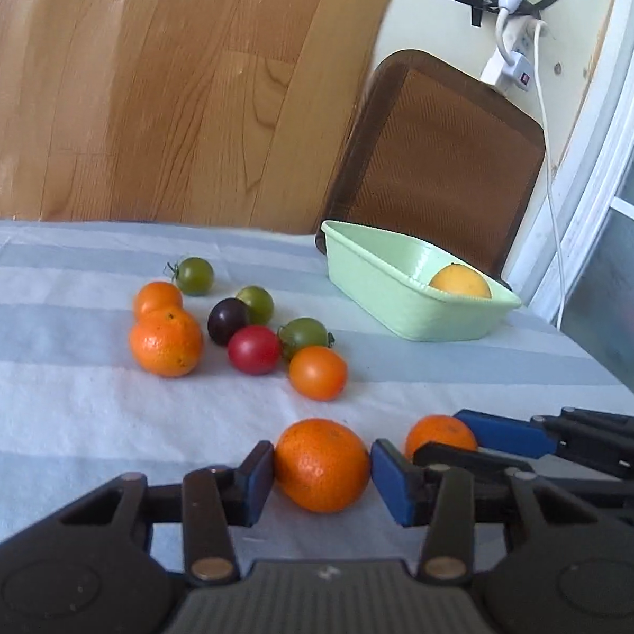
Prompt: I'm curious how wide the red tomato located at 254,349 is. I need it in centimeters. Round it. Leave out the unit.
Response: 3

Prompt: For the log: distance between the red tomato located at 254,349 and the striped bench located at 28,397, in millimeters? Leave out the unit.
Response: 123

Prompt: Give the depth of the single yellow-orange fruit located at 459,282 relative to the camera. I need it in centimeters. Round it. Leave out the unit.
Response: 34

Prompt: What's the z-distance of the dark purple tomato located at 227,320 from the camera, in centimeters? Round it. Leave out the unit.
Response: 23

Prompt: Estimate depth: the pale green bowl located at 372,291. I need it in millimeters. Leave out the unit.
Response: 331

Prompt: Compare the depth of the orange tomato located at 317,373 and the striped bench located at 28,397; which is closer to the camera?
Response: striped bench

